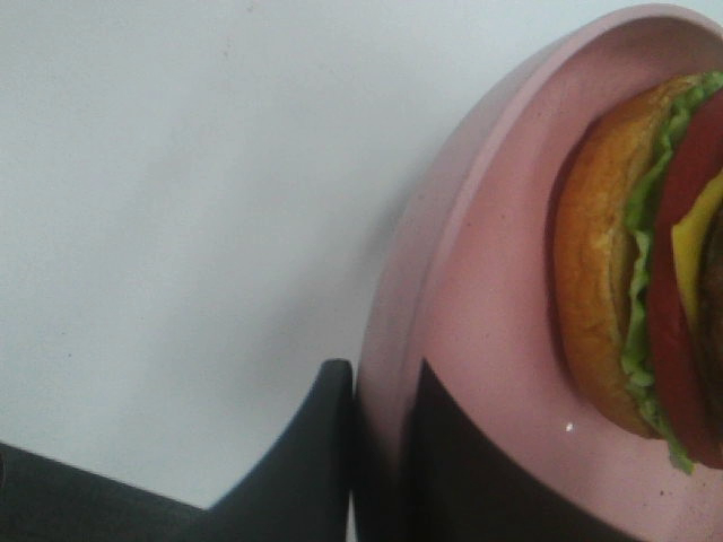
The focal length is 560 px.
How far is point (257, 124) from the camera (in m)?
0.237
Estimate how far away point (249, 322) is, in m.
0.234
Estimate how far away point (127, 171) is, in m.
0.217
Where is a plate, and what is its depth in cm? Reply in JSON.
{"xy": [463, 304], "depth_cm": 13.5}
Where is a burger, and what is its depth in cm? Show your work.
Position in the image: (638, 217)
Edges: (637, 95), (637, 434)
Apparent size = 434 − 95 = 339 px
Real size ≈ 8.7 cm
Distance from the camera = focal length × real size / apparent size = 560 × 8.7 / 339 = 14.4 cm
